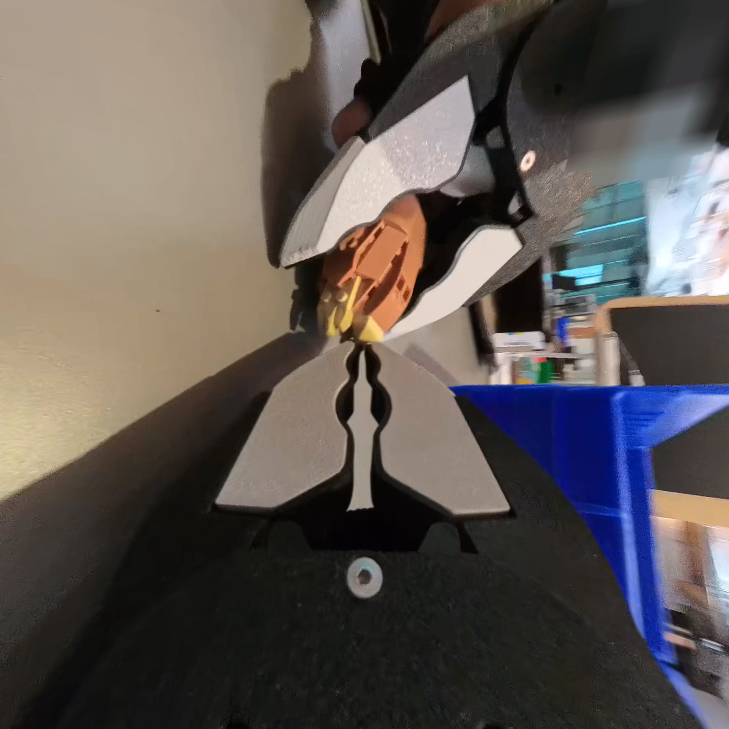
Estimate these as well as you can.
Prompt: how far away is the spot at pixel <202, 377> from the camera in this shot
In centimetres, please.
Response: About 10.8 centimetres from the camera.

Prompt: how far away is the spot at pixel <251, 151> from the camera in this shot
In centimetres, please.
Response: About 12.8 centimetres from the camera.

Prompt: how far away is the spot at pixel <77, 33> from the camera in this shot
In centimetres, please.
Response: About 8.3 centimetres from the camera.

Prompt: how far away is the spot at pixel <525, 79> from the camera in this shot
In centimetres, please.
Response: About 10.6 centimetres from the camera.

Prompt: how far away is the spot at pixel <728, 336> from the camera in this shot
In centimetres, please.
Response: About 46.2 centimetres from the camera.

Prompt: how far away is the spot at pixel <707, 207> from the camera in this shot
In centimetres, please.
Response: About 480.1 centimetres from the camera.

